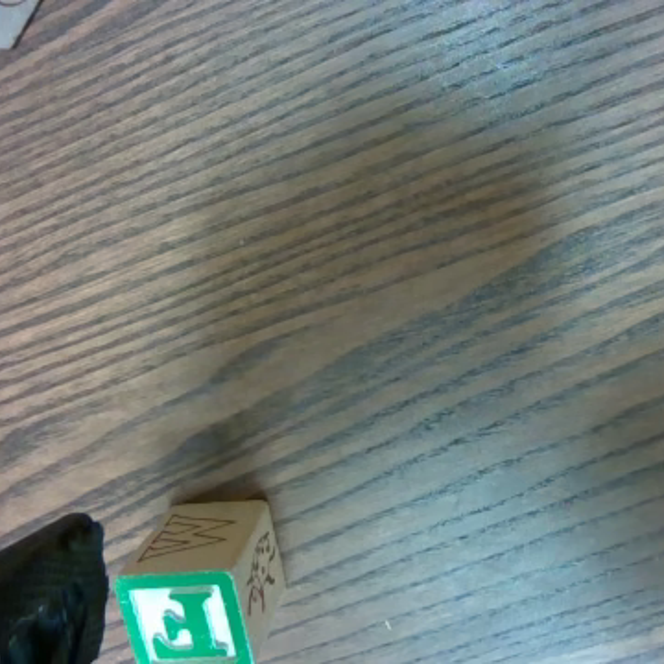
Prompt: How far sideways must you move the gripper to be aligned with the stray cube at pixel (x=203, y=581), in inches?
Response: Left 2.0in

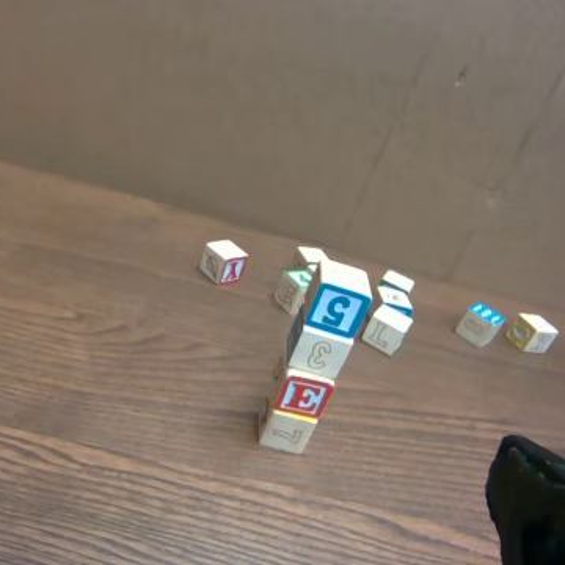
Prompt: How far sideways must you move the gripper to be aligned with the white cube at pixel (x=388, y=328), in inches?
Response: Right 5.9in

